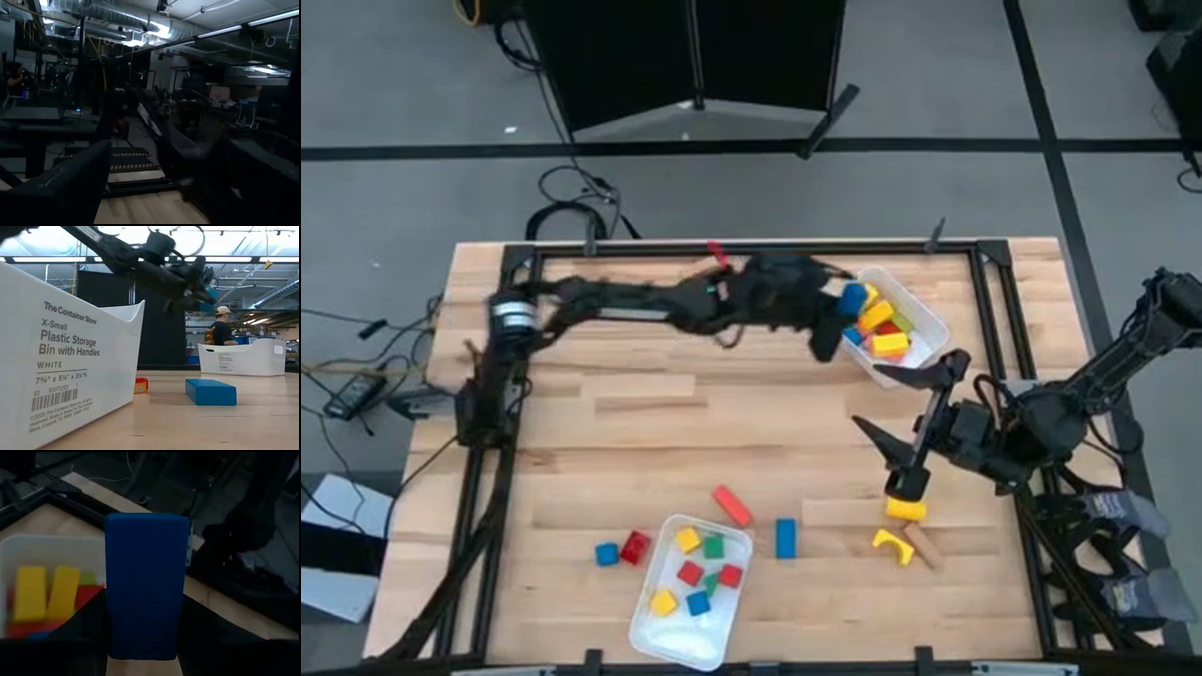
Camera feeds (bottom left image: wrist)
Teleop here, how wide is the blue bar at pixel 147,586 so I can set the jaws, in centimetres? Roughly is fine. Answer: Just about 3 cm.
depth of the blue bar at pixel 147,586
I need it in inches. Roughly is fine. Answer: Somewhere near 3 in.
